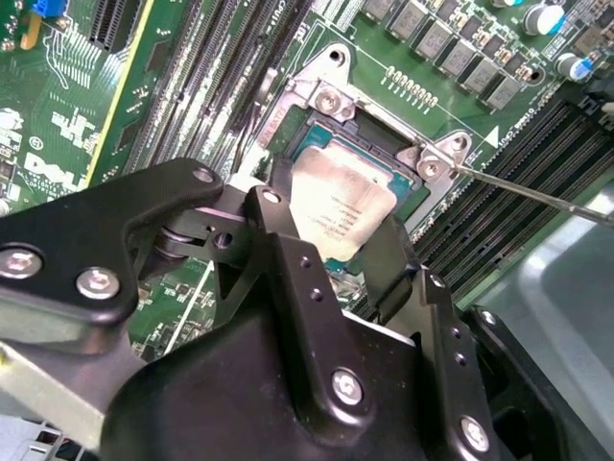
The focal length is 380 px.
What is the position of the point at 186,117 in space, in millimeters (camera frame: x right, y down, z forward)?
(-44, -40, 139)

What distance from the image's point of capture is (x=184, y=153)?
0.146 meters

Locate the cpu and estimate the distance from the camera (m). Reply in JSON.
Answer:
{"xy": [342, 206], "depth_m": 0.152}

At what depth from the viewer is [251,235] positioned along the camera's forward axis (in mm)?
107

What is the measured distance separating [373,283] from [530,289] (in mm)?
76

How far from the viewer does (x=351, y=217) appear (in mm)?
154

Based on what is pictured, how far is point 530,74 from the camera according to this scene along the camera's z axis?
0.427 ft

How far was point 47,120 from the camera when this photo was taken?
0.470 ft

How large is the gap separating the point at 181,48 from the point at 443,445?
13.3cm

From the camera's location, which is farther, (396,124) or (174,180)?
(396,124)

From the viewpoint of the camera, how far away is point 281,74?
0.433 feet

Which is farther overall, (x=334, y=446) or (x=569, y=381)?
(x=569, y=381)

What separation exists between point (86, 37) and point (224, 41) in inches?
1.88

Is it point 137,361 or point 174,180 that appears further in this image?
point 174,180

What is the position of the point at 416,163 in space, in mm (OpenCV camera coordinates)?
(43, -25, 147)

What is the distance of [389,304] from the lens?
128 millimetres

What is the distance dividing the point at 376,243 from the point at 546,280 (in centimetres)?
7.7

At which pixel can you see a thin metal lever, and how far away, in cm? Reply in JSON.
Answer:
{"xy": [536, 195], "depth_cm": 10.9}

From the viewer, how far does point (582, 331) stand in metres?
0.139
